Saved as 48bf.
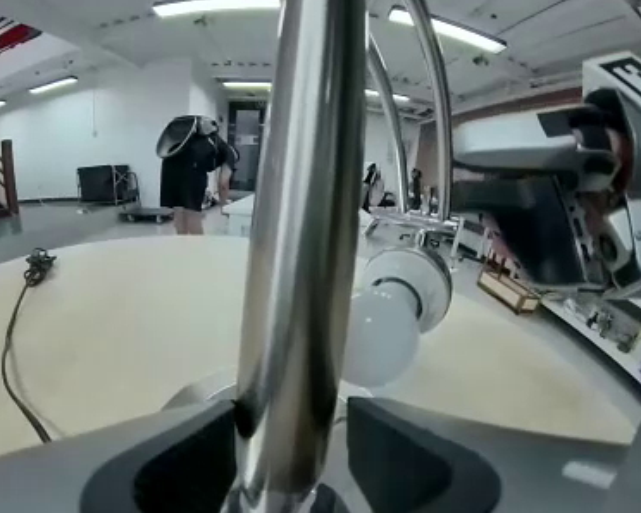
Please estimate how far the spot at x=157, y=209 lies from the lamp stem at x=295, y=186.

4.84m

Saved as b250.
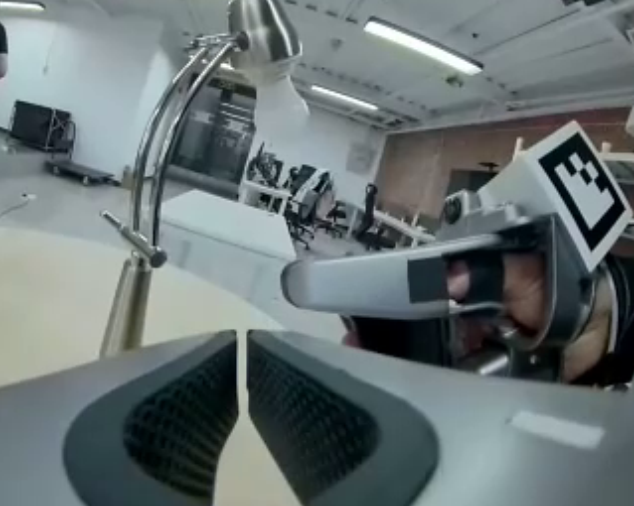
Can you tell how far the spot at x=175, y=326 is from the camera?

0.51m

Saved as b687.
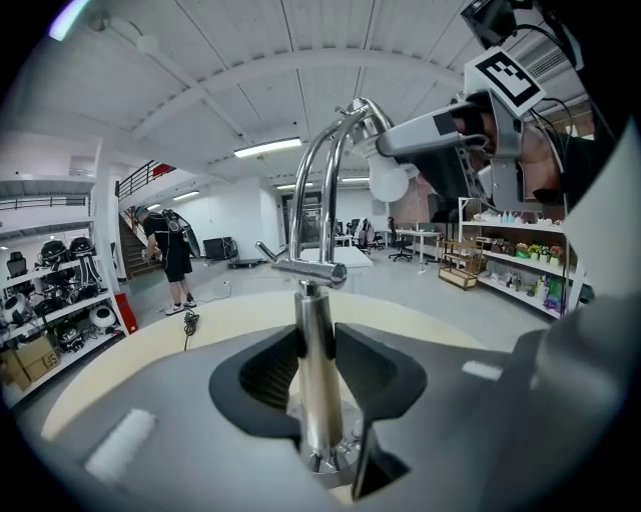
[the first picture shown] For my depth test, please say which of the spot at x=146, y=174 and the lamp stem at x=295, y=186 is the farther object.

the spot at x=146, y=174

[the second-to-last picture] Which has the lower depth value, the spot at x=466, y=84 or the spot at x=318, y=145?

the spot at x=466, y=84

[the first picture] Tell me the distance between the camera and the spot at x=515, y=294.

2.19m

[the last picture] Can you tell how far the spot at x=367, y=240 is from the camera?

4.07m

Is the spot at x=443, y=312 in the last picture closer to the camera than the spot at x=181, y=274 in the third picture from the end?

nope

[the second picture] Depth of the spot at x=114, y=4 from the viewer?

2.81m

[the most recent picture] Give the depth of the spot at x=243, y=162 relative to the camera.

3.29m

